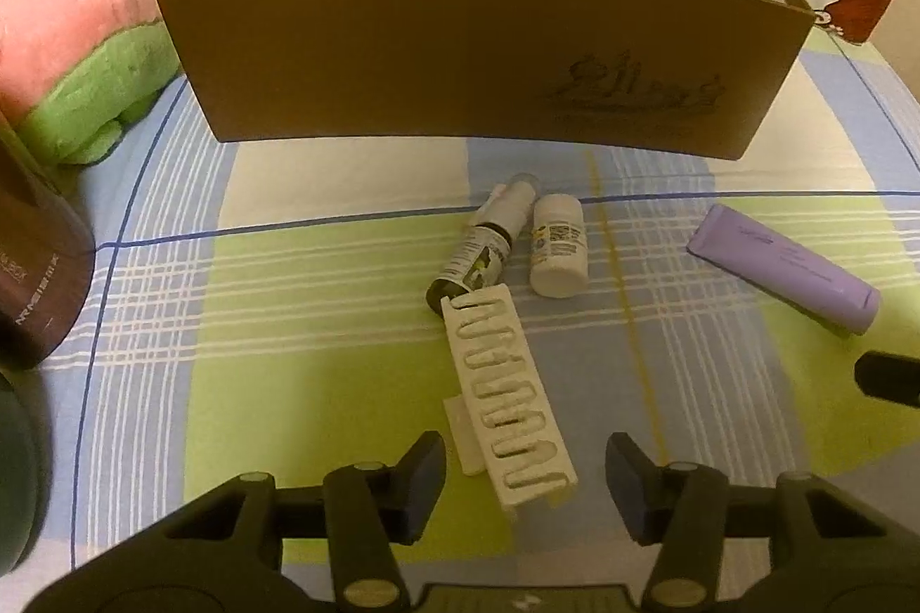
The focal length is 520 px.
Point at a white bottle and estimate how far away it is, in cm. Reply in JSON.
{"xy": [558, 247], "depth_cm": 23.8}
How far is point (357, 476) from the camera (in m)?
0.094
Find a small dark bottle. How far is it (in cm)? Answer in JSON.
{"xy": [481, 254], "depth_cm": 23.6}
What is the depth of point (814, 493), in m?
0.081
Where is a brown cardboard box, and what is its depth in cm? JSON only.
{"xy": [484, 60], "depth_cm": 24.2}
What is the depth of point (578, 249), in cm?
24.0
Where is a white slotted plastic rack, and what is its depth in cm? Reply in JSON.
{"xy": [509, 394], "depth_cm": 18.4}
